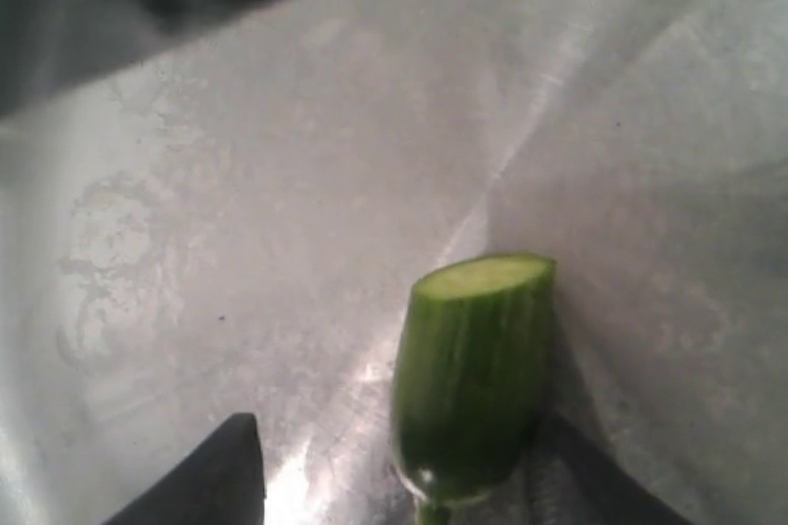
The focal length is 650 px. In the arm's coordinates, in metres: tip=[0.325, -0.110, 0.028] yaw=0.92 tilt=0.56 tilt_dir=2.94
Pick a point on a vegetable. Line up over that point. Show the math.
Vegetable: at (473, 347)
Spot straight below the gripper: (397, 461)
Offset right in the picture ≈ 0.016 m
Offset up in the picture ≈ 0.020 m
Picture right, in the arm's axes = (cos(yaw), sin(yaw)) = (cos(0.92), sin(0.92)) = (0.606, 0.796)
Picture up, in the arm's axes = (-sin(yaw), cos(yaw)) = (-0.796, 0.606)
Move = offset right * picture right + offset up * picture up = 0.016 * (0.606, 0.796) + 0.020 * (-0.796, 0.606) = (-0.006, 0.025) m
Target = tip + move = (0.325, -0.110) + (-0.006, 0.025) = (0.319, -0.085) m
Distance to move = sqrt((-0.006)^2 + 0.025^2) = 0.026 m
Lined up before moving (within 0.02 m)? 0.026 >= 0.02, so no
